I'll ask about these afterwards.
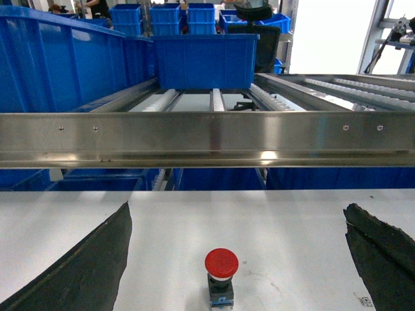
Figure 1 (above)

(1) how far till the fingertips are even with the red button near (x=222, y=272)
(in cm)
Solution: approximately 10.6 cm
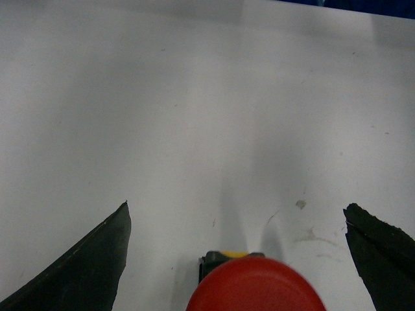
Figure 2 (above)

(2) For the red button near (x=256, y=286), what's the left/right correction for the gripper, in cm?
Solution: right: 0.3 cm
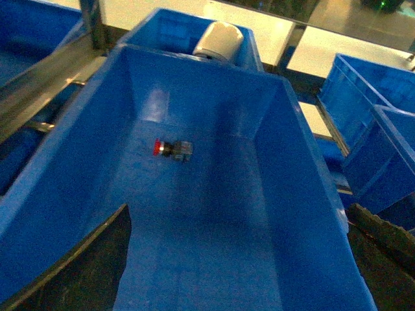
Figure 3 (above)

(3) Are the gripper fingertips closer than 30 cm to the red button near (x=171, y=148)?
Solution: nope
